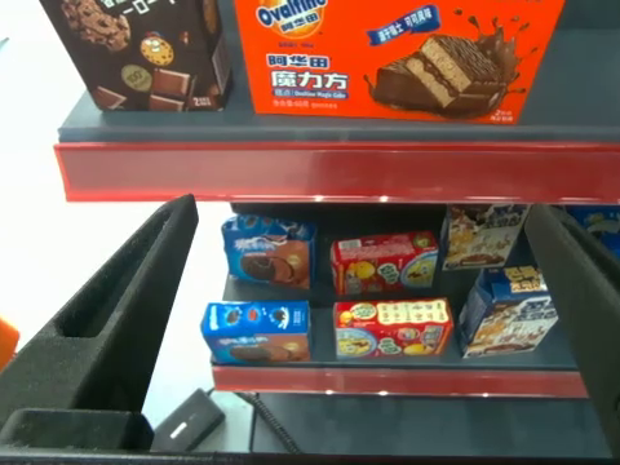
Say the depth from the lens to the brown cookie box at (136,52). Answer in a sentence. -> The camera sees the brown cookie box at (136,52) at a depth of 0.276 meters.
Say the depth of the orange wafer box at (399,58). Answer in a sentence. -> The camera sees the orange wafer box at (399,58) at a depth of 0.258 meters.
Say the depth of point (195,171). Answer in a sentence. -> The camera sees point (195,171) at a depth of 0.300 meters.
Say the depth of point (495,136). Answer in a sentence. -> The camera sees point (495,136) at a depth of 0.277 meters.
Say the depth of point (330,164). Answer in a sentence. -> The camera sees point (330,164) at a depth of 0.289 meters.
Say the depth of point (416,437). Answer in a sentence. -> The camera sees point (416,437) at a depth of 0.953 meters.
